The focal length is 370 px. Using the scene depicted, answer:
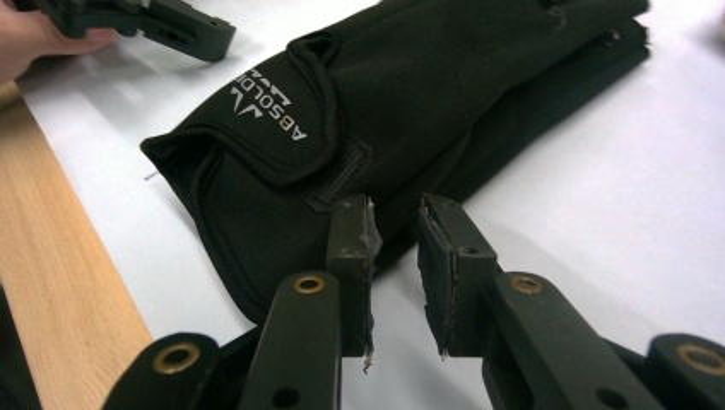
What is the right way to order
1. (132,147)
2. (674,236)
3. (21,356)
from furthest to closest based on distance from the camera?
(132,147)
(21,356)
(674,236)

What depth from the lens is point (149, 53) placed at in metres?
0.219

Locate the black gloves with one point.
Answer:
(411, 110)

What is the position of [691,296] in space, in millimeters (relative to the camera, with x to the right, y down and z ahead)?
(98, 27, 109)

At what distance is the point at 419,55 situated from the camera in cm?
14.2

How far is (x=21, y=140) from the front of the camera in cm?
19.9

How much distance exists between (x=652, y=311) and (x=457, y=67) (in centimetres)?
9.9

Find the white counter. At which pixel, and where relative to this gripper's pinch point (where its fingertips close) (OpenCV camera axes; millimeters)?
(616, 222), offset (77, -3, 11)

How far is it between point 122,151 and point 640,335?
224 millimetres

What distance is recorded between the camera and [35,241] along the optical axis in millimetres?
165

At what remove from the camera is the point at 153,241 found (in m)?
0.155

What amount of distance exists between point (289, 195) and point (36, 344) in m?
0.116

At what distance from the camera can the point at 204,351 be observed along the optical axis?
0.183 feet

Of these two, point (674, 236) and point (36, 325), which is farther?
point (36, 325)

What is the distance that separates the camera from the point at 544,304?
0.204ft

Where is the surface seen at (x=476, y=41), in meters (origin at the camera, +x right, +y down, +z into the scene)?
(0.043, -0.061, 0.137)

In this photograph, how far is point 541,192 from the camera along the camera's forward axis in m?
0.134

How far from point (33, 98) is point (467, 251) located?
26.6cm

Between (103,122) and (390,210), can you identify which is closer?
(390,210)
